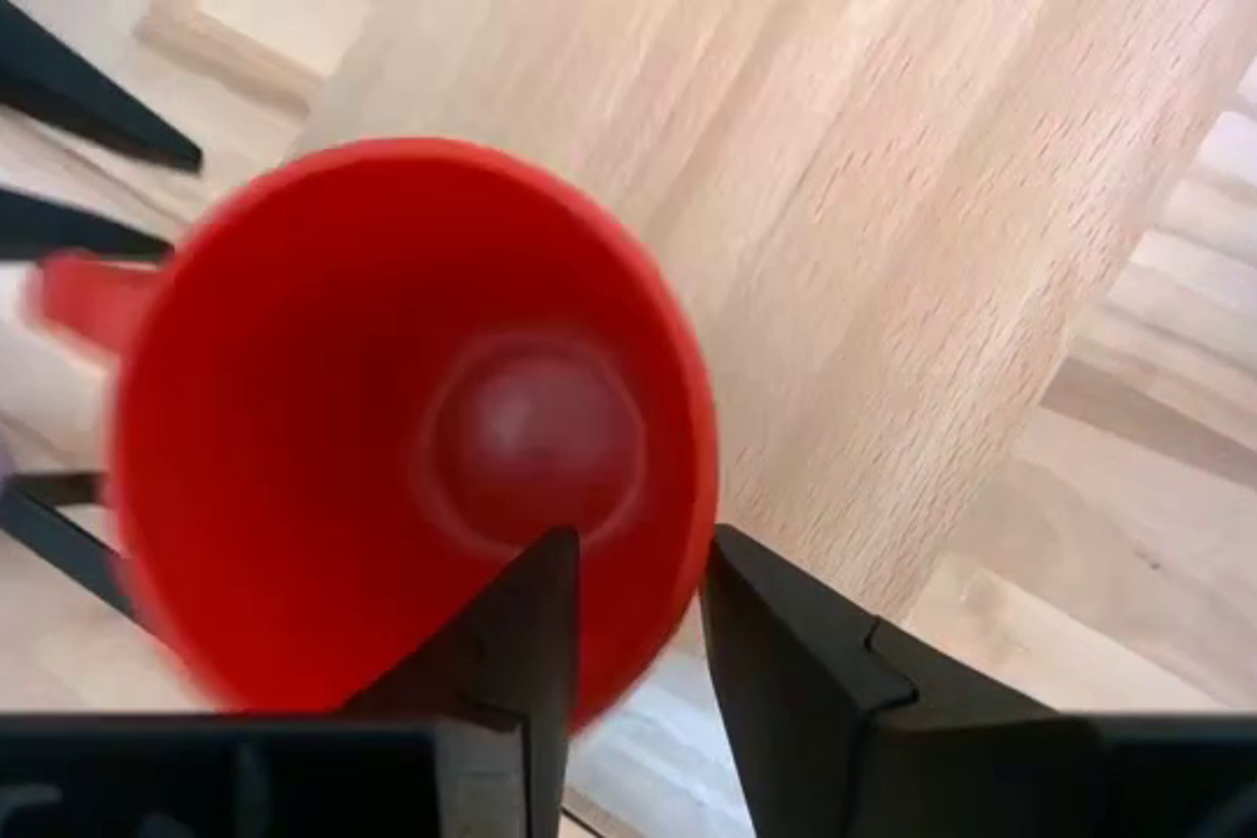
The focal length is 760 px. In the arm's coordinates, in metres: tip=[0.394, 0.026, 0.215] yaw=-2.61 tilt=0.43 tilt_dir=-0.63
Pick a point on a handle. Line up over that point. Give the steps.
Handle: at (89, 299)
Spot straight below the gripper: (679, 512)
Error right in the picture ≈ -0.091 m
Error up in the picture ≈ 0.039 m
Picture right, in the arm's axes = (cos(yaw), sin(yaw)) = (cos(-2.61), sin(-2.61)) = (-0.862, -0.507)
Picture up, in the arm's axes = (-sin(yaw), cos(yaw)) = (0.507, -0.862)
Move = error right * picture right + error up * picture up = -0.091 * (-0.862, -0.507) + 0.039 * (0.507, -0.862) = (0.098, 0.013) m
Target = tip + move = (0.394, 0.026) + (0.098, 0.013) = (0.492, 0.039) m
Distance to move = sqrt(0.098^2 + 0.013^2) = 0.099 m
Lined up before the move (within 0.02 m)? 0.099 >= 0.02, so no
